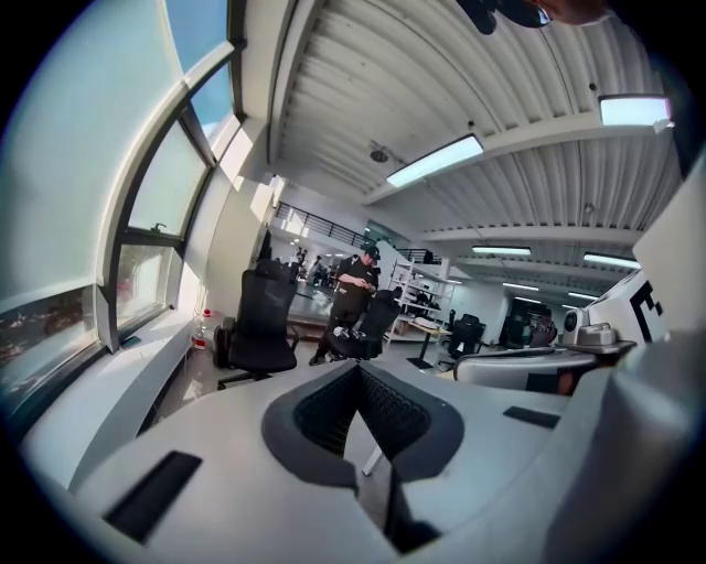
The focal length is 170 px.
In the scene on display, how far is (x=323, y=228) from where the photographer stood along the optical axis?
16.149 ft

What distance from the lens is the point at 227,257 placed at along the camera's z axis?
135.6 cm

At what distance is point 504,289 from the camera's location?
4015 mm

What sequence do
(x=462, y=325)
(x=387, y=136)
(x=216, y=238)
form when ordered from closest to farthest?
(x=216, y=238) < (x=387, y=136) < (x=462, y=325)

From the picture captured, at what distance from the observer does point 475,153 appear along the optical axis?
1.008 meters

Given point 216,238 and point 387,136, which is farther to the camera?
point 387,136

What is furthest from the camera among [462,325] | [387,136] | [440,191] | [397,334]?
[397,334]

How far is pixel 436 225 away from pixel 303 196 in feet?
12.833

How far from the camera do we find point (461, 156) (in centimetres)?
111.4

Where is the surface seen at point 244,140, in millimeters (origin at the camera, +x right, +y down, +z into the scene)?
(-1129, -1445, 1225)

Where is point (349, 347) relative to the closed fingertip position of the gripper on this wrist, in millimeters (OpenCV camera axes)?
(-59, 636, 1526)

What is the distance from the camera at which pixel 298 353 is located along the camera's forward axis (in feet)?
6.784

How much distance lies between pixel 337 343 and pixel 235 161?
215.3cm

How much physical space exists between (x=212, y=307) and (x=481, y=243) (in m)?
4.771

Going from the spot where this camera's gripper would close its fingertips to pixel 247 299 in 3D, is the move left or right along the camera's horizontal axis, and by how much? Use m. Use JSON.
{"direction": "left", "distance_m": 0.918}

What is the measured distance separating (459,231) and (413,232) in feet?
3.495

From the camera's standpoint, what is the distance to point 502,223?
2.261 meters

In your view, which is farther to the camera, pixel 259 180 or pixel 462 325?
pixel 462 325

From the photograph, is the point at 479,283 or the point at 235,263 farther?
the point at 479,283

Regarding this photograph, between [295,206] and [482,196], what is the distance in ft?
15.642

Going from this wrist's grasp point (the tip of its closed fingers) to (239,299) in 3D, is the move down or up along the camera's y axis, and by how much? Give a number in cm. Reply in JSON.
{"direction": "down", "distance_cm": 12.9}

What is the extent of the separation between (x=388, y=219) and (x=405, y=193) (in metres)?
0.879

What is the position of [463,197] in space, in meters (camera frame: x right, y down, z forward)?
(1.667, -1.261, 2.119)

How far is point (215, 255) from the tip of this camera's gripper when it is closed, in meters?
1.799

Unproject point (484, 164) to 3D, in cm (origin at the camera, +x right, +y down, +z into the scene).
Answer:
(148.3, -131.9, 137.5)

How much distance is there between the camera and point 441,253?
4.137 meters

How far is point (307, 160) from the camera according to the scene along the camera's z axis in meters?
2.304
